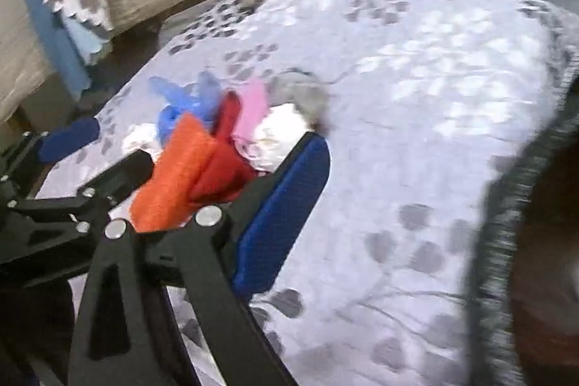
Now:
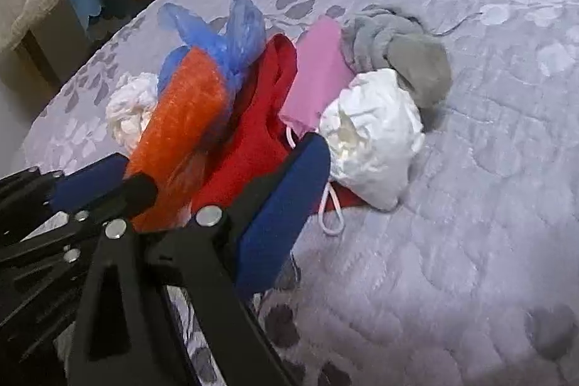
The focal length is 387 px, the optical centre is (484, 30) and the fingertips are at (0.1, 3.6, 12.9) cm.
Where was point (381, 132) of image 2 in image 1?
[284, 137]
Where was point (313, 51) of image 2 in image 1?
[252, 100]
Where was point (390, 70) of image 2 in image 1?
[290, 104]
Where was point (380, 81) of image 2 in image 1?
[283, 110]
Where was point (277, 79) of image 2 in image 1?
[231, 120]
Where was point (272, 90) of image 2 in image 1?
[229, 127]
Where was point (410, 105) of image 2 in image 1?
[302, 123]
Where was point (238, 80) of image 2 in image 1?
[210, 125]
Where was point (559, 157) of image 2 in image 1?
[395, 149]
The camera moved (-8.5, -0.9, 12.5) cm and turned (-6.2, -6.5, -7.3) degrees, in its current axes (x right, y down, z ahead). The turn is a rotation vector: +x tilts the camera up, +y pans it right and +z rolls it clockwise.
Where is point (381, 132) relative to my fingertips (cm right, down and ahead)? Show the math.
Same point in image 1: (284, 137)
Lens distortion: too large to triangulate
Depth by eye ≈ 15.0 cm
Right of the camera ≈ -4.2 cm
Down from the camera ≈ 4.2 cm
Offset = (right, down, depth) - fingertips = (-4.2, 4.2, 15.0) - (0.1, 3.6, 12.9) = (-4.3, 0.6, 2.1) cm
Between the fingers? no
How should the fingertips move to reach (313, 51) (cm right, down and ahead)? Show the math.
Same point in image 1: (252, 100)
Lens distortion: too large to triangulate
Depth by eye ≈ 20.5 cm
Right of the camera ≈ -9.8 cm
Down from the camera ≈ 1.2 cm
Offset = (right, down, depth) - fingertips = (-9.8, 1.2, 20.5) - (0.1, 3.6, 12.9) = (-9.9, -2.4, 7.6) cm
Between the fingers? no
